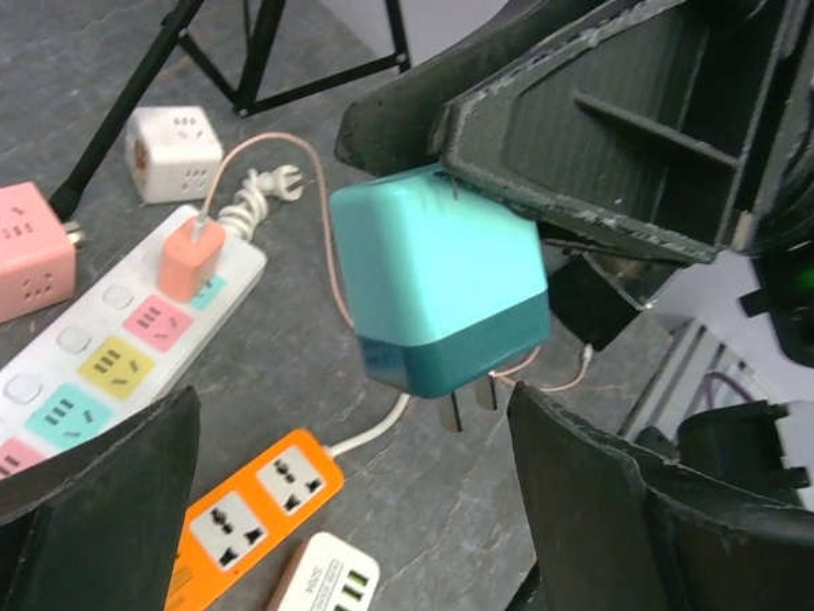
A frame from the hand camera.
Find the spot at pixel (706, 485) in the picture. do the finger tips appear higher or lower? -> higher
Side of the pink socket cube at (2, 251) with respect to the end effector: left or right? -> left
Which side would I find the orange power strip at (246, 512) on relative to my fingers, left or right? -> left
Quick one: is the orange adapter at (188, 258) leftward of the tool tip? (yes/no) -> yes
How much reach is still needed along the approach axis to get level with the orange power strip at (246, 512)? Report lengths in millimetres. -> roughly 58 mm
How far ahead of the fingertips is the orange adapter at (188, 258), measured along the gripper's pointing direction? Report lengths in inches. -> roughly 8 in
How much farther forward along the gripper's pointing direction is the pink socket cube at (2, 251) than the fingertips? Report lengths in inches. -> roughly 7 in
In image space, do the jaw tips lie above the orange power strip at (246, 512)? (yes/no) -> yes
